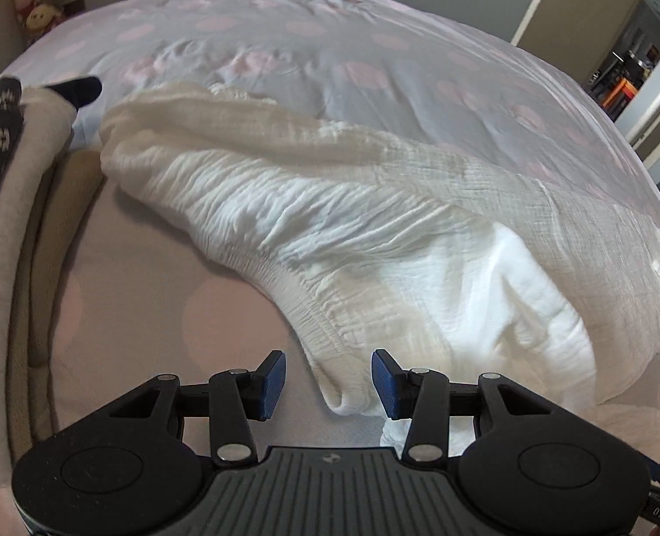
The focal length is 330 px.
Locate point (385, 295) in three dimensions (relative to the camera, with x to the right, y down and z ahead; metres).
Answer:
(0.033, 0.016, 0.193)

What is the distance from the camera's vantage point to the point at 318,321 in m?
0.190

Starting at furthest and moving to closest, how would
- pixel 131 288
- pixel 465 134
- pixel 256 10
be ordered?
pixel 256 10 → pixel 465 134 → pixel 131 288

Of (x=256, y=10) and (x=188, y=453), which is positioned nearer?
(x=188, y=453)

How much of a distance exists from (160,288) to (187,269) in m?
0.023

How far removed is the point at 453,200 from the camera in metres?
0.290

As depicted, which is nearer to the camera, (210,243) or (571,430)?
(571,430)

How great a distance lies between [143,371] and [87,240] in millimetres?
119

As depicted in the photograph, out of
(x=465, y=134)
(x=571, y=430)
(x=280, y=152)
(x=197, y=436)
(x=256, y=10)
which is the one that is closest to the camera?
(x=571, y=430)

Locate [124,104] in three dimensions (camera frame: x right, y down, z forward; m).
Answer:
(-0.157, -0.127, 0.189)

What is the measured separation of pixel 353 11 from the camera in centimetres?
55.3

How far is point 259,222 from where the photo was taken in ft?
0.614

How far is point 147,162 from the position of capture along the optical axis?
18.7 cm

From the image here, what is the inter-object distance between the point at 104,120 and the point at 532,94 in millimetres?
737

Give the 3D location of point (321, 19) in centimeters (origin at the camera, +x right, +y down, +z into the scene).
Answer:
(-1.5, -47.7, 48.8)

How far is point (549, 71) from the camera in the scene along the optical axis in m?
0.707

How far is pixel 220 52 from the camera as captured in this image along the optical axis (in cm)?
36.0

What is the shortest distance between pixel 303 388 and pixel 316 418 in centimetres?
2.1

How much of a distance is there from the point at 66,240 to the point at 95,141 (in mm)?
135

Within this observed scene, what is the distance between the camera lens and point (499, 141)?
37.5 centimetres

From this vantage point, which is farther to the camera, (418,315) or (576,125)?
(576,125)

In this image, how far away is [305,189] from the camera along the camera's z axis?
0.602 ft

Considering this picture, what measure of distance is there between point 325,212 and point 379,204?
3.1 centimetres
